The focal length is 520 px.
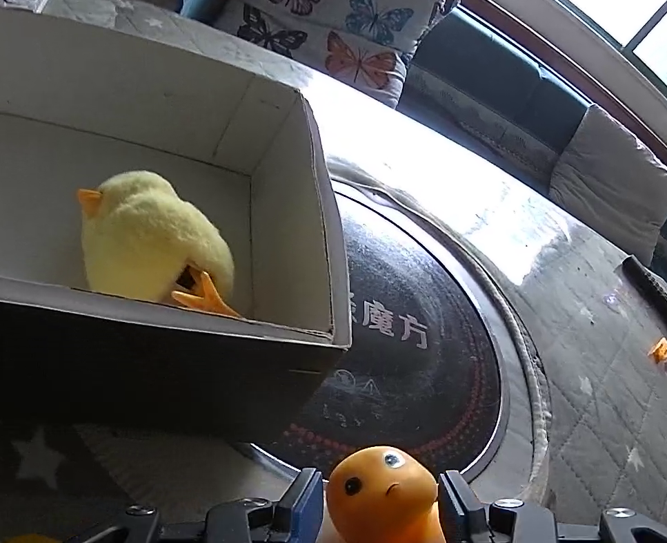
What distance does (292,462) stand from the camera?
0.207m

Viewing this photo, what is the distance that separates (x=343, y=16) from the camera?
1.423 meters

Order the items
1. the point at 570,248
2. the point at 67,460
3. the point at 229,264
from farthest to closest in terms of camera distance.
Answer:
1. the point at 570,248
2. the point at 229,264
3. the point at 67,460

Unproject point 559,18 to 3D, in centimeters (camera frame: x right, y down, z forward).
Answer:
(107.8, -132.0, 218.3)

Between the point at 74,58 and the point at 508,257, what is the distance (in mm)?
380

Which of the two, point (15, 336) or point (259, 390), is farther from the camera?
point (259, 390)

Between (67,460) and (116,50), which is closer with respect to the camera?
(67,460)

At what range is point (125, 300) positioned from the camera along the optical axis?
0.442 feet

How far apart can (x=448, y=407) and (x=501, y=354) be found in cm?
8.4

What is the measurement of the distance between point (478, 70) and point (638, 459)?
1685mm

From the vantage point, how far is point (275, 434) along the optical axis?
197mm

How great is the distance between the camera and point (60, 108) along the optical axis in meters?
0.264

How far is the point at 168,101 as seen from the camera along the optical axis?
0.279 meters

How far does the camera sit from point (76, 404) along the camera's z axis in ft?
0.523

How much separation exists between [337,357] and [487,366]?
18.9 cm

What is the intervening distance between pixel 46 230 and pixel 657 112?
10.033ft

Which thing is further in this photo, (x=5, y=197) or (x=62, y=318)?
(x=5, y=197)

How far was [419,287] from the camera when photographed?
1.136ft

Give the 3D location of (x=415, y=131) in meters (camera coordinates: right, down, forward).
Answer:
(0.088, -0.158, 0.554)

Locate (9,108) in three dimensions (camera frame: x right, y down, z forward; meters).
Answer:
(-0.195, -0.106, 0.254)

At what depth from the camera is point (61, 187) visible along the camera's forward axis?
24.2cm

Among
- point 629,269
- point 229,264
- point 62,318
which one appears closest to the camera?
point 62,318

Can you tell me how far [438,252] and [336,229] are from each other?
0.659 ft
